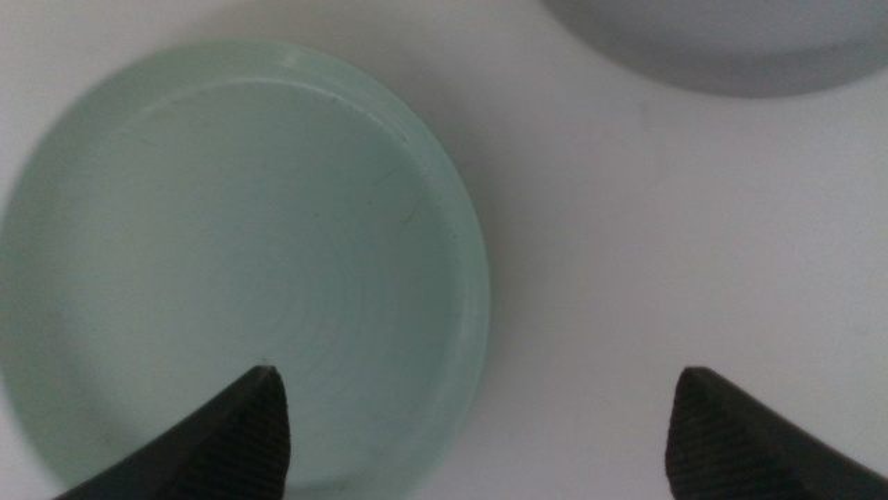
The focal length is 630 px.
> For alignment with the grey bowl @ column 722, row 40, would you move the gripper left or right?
right
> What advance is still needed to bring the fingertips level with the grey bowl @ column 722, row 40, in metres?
approx. 0.144 metres
